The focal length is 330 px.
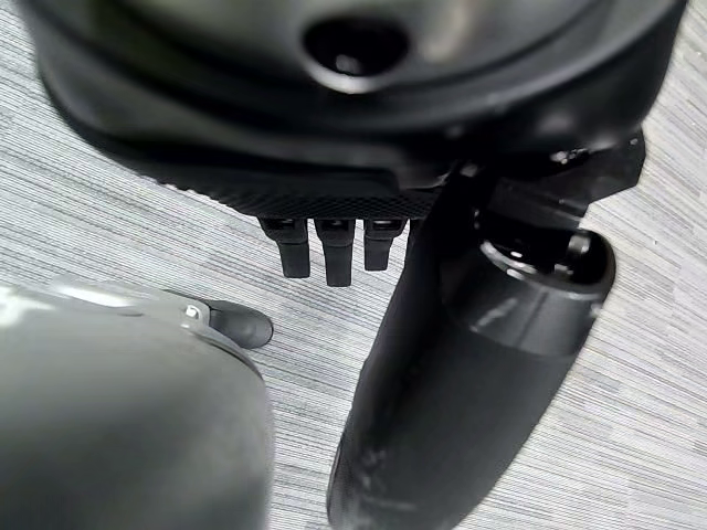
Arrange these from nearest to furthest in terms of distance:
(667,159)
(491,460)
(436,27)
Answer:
1. (436,27)
2. (491,460)
3. (667,159)

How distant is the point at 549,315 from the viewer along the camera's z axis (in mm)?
61

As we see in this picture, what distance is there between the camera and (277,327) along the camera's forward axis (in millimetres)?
555

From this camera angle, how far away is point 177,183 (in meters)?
0.072

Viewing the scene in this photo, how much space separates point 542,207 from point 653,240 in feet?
3.166

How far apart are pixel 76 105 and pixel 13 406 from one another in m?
0.162

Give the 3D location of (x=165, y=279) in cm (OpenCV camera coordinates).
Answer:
(-31.4, 0.3, 51.6)

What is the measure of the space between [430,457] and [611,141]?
0.077 metres

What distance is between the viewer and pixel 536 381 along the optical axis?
0.222 feet

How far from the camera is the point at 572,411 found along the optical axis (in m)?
0.736

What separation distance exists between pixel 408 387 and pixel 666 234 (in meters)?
1.015

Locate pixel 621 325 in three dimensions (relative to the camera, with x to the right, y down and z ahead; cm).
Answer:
(57.6, 10.8, 76.7)

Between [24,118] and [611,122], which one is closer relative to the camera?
[611,122]

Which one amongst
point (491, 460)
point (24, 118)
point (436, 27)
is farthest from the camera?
point (24, 118)

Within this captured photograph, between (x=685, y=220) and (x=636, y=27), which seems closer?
(x=636, y=27)

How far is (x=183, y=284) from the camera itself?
1.705ft

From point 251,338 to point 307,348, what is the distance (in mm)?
96

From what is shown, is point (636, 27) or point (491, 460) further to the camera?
point (491, 460)

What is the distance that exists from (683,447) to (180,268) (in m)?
1.235

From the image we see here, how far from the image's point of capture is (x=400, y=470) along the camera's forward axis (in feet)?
0.275

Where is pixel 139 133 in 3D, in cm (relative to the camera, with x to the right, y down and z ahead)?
(-4.1, -2.6, 6.0)

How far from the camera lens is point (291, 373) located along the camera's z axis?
1.854 feet

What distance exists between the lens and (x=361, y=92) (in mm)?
56
